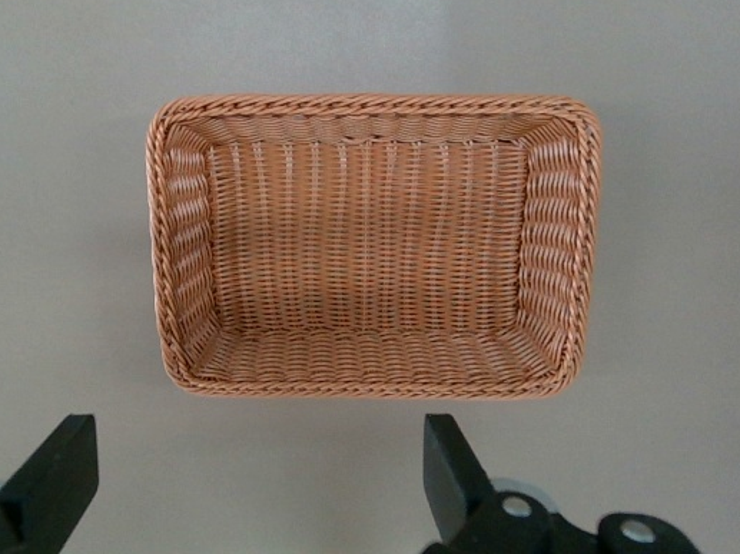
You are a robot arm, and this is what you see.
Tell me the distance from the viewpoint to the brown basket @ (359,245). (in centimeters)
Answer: Depth: 48.8 cm.
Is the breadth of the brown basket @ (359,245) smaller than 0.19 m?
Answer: no
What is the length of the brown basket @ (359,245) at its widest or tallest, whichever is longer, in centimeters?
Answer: Roughly 33.9 cm at its longest.
